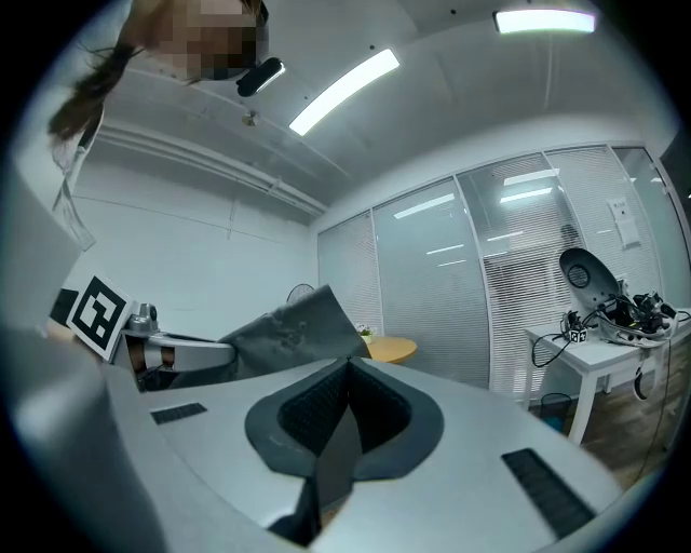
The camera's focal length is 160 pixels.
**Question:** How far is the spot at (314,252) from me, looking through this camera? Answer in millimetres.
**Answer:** It's roughly 2722 millimetres from the lens.

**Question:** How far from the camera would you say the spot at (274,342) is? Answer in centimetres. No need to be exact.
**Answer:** I'd estimate 19 centimetres.

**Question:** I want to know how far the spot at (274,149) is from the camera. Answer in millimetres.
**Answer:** Roughly 1945 millimetres.

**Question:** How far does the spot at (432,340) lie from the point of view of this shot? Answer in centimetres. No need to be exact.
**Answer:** I'd estimate 145 centimetres.

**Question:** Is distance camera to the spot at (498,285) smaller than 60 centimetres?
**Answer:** no

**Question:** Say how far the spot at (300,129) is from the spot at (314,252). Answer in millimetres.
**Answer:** My estimate is 1800 millimetres.

